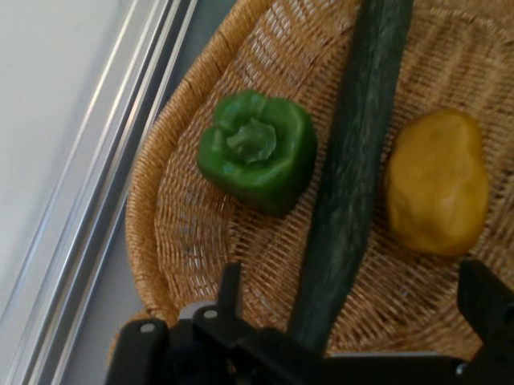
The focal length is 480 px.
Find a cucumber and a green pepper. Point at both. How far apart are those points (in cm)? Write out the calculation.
Cucumber: pixel (345, 200), depth ~ 28.3 cm
Green pepper: pixel (258, 147), depth ~ 29.9 cm
Offset across the image ~ 6.0 cm
Depth offset = 29.9 - 28.3 = 1.6 cm
Distance = sqrt(offset across the image**2 + depth offset**2) = sqrt(6.0**2 + 1.6**2) = 6.2 cm
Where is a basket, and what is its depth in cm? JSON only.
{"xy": [279, 47], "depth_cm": 37.9}
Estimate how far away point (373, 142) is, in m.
0.303
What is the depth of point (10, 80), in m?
0.507
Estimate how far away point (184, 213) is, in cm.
35.9
